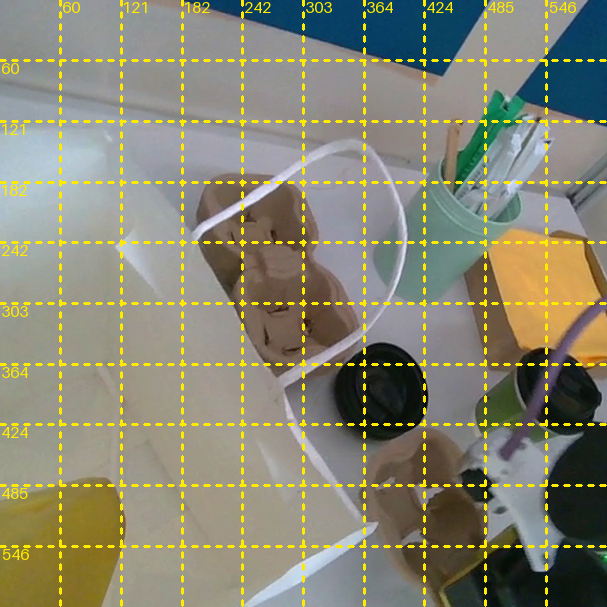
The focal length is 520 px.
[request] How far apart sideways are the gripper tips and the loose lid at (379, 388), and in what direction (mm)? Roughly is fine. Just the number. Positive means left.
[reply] -6
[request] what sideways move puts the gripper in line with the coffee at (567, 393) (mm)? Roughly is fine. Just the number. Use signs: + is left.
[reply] -182
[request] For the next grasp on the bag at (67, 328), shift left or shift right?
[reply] left
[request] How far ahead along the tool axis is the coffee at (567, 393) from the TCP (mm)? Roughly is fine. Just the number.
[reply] 332
